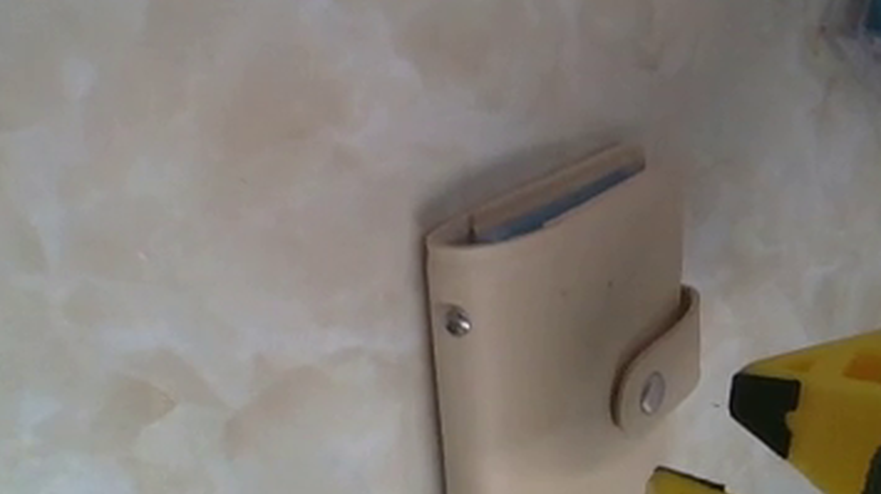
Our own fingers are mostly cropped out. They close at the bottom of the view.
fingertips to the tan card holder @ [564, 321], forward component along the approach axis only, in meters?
about 0.102 meters
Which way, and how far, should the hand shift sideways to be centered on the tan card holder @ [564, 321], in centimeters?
3.5 centimeters right
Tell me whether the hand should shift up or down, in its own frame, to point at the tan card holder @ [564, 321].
down
